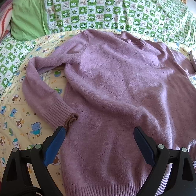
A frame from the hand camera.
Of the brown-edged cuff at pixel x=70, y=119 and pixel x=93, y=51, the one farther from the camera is pixel x=93, y=51.
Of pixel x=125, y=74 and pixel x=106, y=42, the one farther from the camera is pixel x=106, y=42.
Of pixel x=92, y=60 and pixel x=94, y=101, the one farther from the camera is pixel x=92, y=60.
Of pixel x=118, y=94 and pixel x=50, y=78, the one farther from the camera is pixel x=50, y=78.
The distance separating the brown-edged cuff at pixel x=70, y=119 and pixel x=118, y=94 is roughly 12.3 cm.
